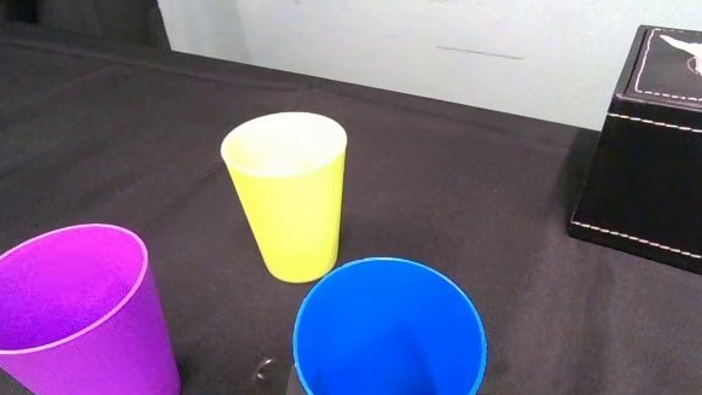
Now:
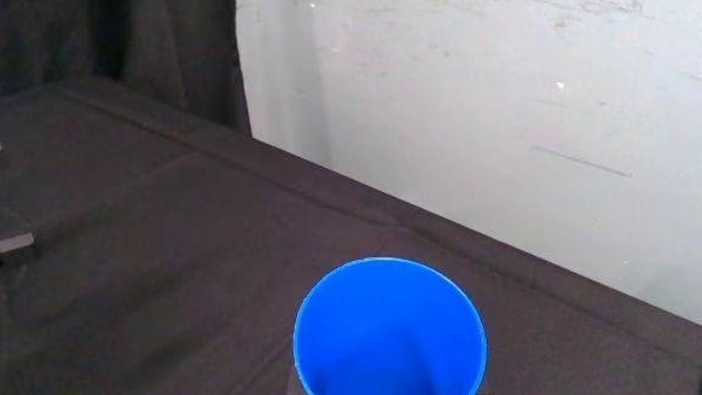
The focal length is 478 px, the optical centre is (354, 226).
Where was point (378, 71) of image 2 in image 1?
[292, 0]
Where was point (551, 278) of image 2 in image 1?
[446, 110]
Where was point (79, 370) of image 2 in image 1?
[16, 210]
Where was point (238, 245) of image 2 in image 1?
[164, 119]
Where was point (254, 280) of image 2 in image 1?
[180, 139]
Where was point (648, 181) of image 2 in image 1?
[537, 61]
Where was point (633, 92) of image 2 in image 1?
out of view
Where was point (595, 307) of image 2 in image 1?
[483, 123]
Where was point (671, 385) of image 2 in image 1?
[544, 161]
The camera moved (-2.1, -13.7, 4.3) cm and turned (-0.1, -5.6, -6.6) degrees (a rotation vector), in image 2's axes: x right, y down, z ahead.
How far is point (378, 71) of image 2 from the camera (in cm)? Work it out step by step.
Match in image 1: (292, 0)
Lens distortion: small
Corrected for the turn = (292, 0) rotated by (0.1, 5.6, 6.6) degrees = (365, -3)
Disparity in y = -3 − 71 = -74 px
Pixels from centre = -3 − 226 = -229 px
Depth = (focal length × move down − pixels from centre × move ahead) / disparity = (478 × (-13.7) − (-229) × 4.3) / (-74) = (-6548.6 − (-984.7)) / (-74) = -5563.9 / (-74) = 75.2 cm
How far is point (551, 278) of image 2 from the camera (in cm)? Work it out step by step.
Match in image 1: (446, 110)
Lens distortion: small
Corrected for the turn = (446, 110) rotated by (0.1, 5.6, 6.6) degrees = (509, 121)
Disparity in y = 121 − 278 = -157 px
Pixels from centre = 121 − 226 = -105 px
Depth = (focal length × move down − pixels from centre × move ahead) / disparity = (478 × (-13.7) − (-105) × 4.3) / (-157) = (-6548.6 − (-451.5)) / (-157) = -6097.1 / (-157) = 38.8 cm
